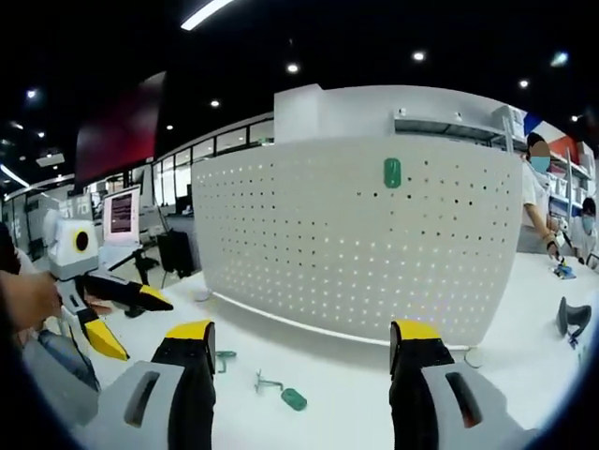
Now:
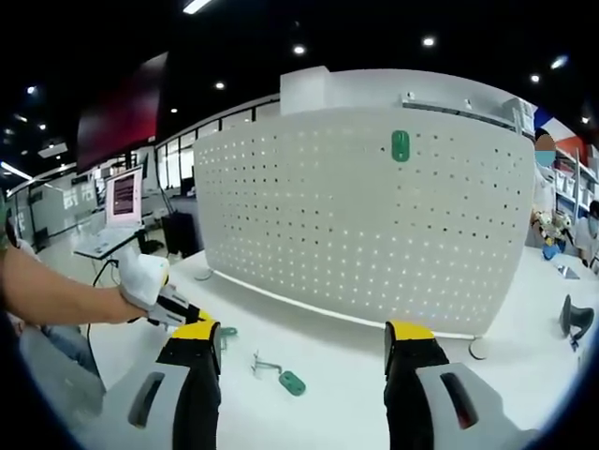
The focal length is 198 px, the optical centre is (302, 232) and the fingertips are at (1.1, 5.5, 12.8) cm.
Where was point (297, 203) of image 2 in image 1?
[293, 229]
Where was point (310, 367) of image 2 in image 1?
[311, 383]
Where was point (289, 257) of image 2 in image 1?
[287, 280]
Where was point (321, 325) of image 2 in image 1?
[320, 344]
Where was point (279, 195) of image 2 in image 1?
[276, 221]
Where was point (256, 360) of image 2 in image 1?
[259, 378]
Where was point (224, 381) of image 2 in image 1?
[227, 399]
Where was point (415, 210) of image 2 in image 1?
[407, 233]
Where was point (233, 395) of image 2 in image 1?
[236, 413]
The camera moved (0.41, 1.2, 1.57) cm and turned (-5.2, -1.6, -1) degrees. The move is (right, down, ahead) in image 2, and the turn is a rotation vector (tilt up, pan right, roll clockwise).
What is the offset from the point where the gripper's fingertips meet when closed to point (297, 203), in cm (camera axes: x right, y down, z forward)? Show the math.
In image 1: (293, 229)
Lens distortion: small
Without the rotation = (293, 229) rotated by (5.2, 1.6, 1) degrees = (299, 211)
Shift in y = 211 - 203 = 8 px, too small to triangulate
Estimated depth ~ 33.4 cm
Right of the camera = (x - centre x) * depth / focal length = (297 - 302) * 33.4 / 198 = -0.8 cm
Down from the camera = (y - centre y) * depth / focal length = (203 - 232) * 33.4 / 198 = -4.9 cm
Offset = (right, down, depth) - fingertips = (-0.8, -4.9, 33.4) - (1.1, 5.5, 12.8) = (-1.9, -10.4, 20.6) cm
If I closed now, would that point be between the fingertips? no
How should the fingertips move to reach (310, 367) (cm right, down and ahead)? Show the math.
In image 1: (311, 383)
Lens distortion: too large to triangulate
Estimated depth ~ 25.4 cm
Right of the camera ~ 1.2 cm
Down from the camera ~ 20.8 cm
Offset = (right, down, depth) - fingertips = (1.2, 20.8, 25.4) - (1.1, 5.5, 12.8) = (0.1, 15.3, 12.6) cm
If I closed now, would that point be between the fingertips? no
